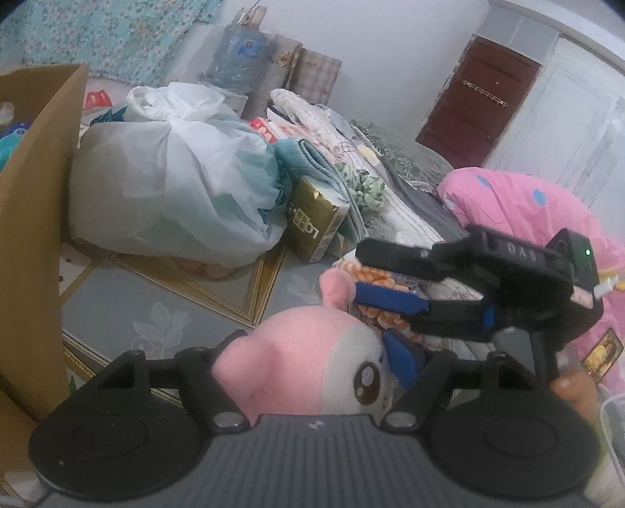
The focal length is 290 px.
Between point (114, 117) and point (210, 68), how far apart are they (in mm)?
1538

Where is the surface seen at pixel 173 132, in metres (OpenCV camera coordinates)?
(-0.108, -0.103, 0.187)

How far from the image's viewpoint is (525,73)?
68.42 inches

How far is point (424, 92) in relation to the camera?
89.66 inches

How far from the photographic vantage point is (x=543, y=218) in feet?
1.866

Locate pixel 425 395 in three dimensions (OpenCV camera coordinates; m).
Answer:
(0.030, 0.034, 0.070)

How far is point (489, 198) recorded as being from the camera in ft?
1.935

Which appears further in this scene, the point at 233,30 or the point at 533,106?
the point at 533,106

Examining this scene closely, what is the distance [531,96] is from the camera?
1760 millimetres

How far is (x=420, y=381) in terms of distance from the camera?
0.256 ft

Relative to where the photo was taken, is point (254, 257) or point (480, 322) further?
point (254, 257)

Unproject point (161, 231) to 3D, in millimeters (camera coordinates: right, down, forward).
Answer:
(-109, -26, 188)

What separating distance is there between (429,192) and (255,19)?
1.375 meters

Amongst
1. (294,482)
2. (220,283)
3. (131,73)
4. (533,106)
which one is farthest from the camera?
(533,106)

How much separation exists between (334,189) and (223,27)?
1654 millimetres

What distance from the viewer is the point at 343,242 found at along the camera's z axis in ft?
1.015

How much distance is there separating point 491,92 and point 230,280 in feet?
9.893

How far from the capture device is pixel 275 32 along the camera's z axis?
1310 millimetres

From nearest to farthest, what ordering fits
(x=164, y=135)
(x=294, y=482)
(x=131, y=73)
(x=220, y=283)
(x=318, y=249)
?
(x=294, y=482), (x=164, y=135), (x=220, y=283), (x=318, y=249), (x=131, y=73)

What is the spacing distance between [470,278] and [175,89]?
300 mm

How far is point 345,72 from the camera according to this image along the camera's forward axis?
69.15 inches

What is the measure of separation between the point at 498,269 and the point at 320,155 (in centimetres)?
18.5

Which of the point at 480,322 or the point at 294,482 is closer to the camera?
the point at 294,482
